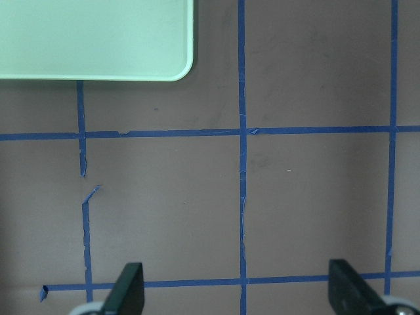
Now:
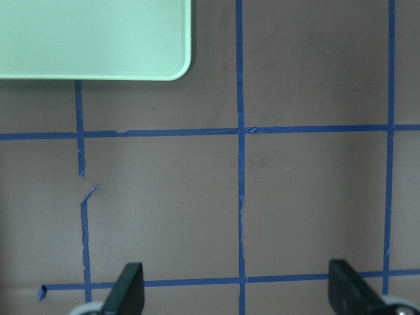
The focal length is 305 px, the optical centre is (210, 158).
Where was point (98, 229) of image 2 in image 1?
[100, 229]
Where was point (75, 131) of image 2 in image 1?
[77, 132]
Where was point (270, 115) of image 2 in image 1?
[271, 116]
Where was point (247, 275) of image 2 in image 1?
[248, 276]
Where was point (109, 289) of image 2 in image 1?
[110, 289]
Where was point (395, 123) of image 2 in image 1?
[397, 124]
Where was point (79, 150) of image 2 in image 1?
[80, 151]
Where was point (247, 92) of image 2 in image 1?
[249, 93]
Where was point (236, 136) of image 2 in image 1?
[238, 136]
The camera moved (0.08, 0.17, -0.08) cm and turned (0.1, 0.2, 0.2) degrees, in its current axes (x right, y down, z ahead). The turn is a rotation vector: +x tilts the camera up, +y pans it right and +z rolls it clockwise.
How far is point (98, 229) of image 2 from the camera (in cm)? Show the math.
In image 1: (100, 229)
Lens distortion: small
With the camera's turn undone = (100, 229) rotated by (-0.1, -0.2, -0.2) degrees = (99, 230)
Shift in x = 99 - 98 = 1 px, too small to triangulate
Depth: about 47.2 cm
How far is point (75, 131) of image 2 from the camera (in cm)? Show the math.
In image 1: (77, 132)
Lens distortion: small
With the camera's turn undone = (77, 132) rotated by (-0.1, -0.2, -0.2) degrees = (76, 133)
Shift in y = 133 - 131 = 2 px, too small to triangulate
Depth: about 45.9 cm
